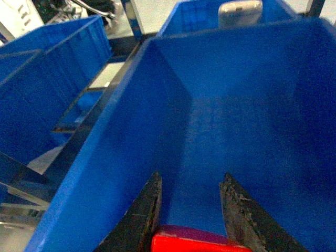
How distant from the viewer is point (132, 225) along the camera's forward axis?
0.066 metres

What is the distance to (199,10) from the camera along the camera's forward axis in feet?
2.584

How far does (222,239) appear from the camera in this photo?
3.08 inches

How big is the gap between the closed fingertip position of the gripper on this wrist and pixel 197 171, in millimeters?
313

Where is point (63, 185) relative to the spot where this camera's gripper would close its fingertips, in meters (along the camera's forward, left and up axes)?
(0.119, 0.121, -0.035)

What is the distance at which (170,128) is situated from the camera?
1.635 feet

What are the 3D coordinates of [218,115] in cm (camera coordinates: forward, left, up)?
(50.0, -11.6, 3.6)

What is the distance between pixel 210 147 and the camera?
17.31 inches

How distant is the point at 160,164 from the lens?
432 millimetres

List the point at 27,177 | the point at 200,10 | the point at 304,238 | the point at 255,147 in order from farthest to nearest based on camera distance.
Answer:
the point at 200,10 → the point at 255,147 → the point at 27,177 → the point at 304,238

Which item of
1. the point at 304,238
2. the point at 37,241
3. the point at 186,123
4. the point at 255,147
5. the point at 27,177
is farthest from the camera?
the point at 186,123

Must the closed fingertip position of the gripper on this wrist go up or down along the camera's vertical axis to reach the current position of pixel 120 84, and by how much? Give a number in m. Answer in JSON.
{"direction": "up", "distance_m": 0.100}

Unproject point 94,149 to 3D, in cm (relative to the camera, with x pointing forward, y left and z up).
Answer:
(25.4, 9.1, -2.3)

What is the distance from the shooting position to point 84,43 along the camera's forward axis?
30.07 inches

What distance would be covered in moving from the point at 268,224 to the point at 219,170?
340 mm

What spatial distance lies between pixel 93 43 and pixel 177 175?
66.4 cm

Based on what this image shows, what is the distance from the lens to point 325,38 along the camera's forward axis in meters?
0.360

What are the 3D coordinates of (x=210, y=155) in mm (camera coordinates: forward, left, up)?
(427, -80, -51)

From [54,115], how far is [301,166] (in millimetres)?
620

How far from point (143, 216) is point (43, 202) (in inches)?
15.82

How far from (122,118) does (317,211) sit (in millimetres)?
325

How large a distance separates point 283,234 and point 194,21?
87.0cm

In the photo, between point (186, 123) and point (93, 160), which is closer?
point (93, 160)

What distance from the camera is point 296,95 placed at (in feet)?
1.563

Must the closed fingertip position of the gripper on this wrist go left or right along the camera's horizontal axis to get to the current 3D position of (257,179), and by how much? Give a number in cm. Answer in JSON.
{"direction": "right", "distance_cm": 14.5}

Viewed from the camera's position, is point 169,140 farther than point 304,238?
Yes

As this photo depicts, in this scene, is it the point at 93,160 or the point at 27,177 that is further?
the point at 27,177
